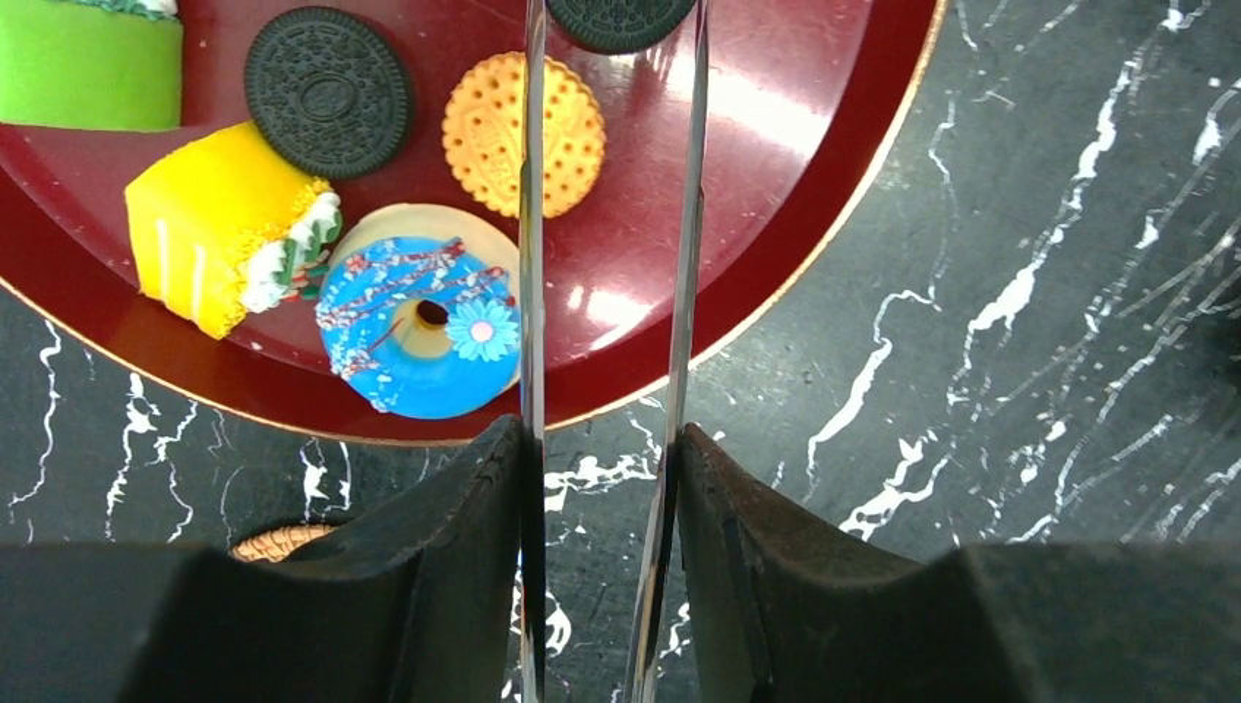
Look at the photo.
<question>The blue-iced doughnut would vanish from the frame earliest under a pan in which direction, right or left?
A: right
B: left</question>
<answer>A</answer>
<question>Of the two sideways gaps around the yellow cake slice at (234, 218), is the gap to the left border the smaller one?
A: yes
B: no</question>
<answer>A</answer>
<question>In a pixel editor, which arrow, left or right, would you hold to drag a marker placed on the orange biscuit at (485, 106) over to the yellow cake slice at (234, 218)?
A: left
B: right</question>
<answer>A</answer>
<question>If x runs from the photo's left edge rightward, is the blue-iced doughnut's x minus the green cake slice at (88, 57)'s x positive?
A: yes
B: no</question>
<answer>A</answer>
<question>If you convert top-origin pixel y to y-up coordinates using y' = height - y, which has the larger y', the yellow cake slice at (234, 218) or the orange biscuit?
A: the orange biscuit
B: the yellow cake slice</question>
<answer>A</answer>
